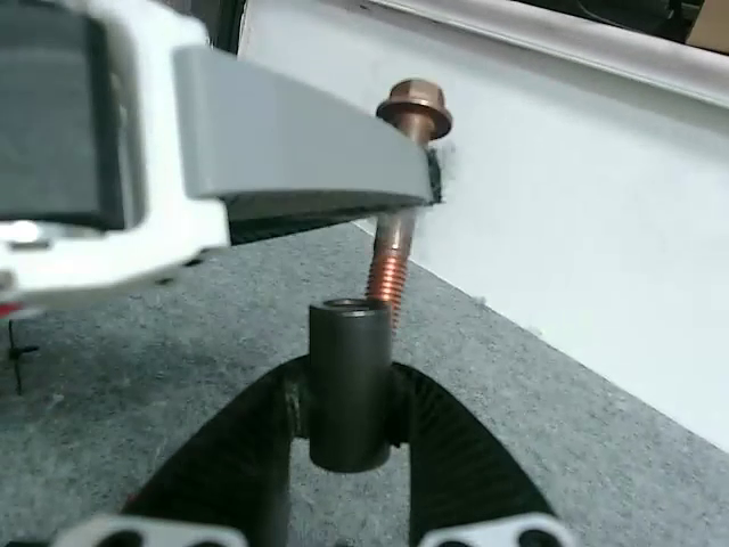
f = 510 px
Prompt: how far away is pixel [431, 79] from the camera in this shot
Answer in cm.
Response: 52.5 centimeters.

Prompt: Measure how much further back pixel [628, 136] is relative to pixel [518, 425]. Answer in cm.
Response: 5.7 centimeters.

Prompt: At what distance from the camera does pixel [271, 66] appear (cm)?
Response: 66.6 centimeters.

